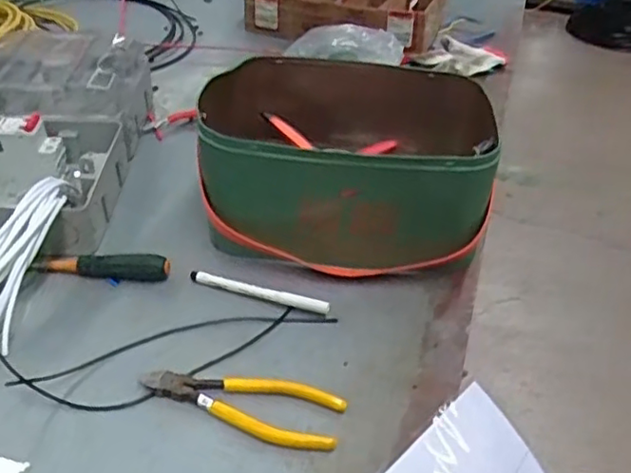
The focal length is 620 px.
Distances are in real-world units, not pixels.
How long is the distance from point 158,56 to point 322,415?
743mm

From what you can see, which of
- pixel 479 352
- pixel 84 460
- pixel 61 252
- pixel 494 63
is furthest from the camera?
pixel 479 352

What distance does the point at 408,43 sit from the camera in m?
1.063

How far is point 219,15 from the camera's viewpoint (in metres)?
1.191

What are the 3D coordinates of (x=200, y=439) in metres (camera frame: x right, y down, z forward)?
(-0.088, 0.155, 0.475)

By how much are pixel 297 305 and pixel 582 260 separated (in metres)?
1.353

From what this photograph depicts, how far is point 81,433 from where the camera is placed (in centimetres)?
47.5

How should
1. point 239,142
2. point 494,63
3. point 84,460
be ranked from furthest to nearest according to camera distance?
point 494,63, point 239,142, point 84,460

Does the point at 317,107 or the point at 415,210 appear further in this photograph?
the point at 317,107

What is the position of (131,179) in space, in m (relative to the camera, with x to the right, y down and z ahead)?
(-0.217, -0.067, 0.738)

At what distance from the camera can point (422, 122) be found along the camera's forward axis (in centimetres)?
75.8

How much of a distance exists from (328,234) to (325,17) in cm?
56.3

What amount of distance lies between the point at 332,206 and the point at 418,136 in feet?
0.789

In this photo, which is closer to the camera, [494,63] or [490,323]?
[494,63]

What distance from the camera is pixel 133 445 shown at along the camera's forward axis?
18.45 inches

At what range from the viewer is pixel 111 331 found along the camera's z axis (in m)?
0.574

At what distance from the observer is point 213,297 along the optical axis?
59.5cm

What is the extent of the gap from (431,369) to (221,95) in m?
0.385

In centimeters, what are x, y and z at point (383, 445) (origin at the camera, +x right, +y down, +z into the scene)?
(5.2, 16.1, 47.3)

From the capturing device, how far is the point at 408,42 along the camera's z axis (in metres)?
1.062

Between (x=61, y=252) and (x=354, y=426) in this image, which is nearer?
(x=354, y=426)

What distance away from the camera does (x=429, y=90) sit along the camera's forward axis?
0.717 m

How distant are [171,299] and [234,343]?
0.090m
